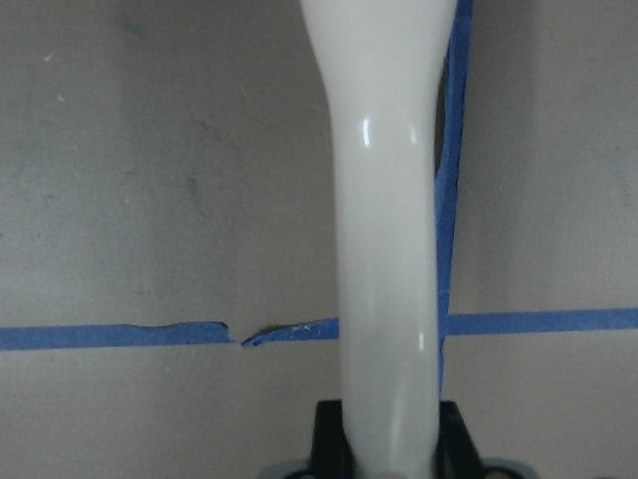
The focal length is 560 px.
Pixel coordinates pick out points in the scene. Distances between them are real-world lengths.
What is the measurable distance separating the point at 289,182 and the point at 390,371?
0.092 meters

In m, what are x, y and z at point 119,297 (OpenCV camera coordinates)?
(-0.076, 0.022, 0.218)

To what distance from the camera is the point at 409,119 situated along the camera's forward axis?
0.428 ft

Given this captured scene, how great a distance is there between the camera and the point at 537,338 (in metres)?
0.232

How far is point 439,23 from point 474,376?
157 millimetres

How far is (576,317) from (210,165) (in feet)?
0.524

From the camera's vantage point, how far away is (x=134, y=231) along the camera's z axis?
0.208 m

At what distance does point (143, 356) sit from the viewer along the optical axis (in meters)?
0.227

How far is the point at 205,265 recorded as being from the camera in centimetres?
21.4

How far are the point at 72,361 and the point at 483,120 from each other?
0.184 m

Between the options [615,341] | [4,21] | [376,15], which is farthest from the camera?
[615,341]

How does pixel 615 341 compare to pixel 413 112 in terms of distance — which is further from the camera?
pixel 615 341

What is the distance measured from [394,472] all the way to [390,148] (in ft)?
0.256

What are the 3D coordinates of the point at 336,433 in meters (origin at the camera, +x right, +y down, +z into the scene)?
(0.004, 0.048, 0.138)

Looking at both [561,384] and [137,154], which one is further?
[561,384]

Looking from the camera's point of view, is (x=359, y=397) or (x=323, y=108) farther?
(x=323, y=108)

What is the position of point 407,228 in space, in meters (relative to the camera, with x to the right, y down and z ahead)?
(0.021, -0.003, 0.132)

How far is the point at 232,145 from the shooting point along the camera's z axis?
19.8cm

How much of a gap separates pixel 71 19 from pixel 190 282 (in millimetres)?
98

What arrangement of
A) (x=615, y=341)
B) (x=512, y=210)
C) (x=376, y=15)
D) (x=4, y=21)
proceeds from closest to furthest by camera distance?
(x=376, y=15), (x=4, y=21), (x=512, y=210), (x=615, y=341)

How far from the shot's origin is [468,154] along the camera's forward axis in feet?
0.662

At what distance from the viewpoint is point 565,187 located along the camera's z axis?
208mm

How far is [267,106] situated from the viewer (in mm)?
193
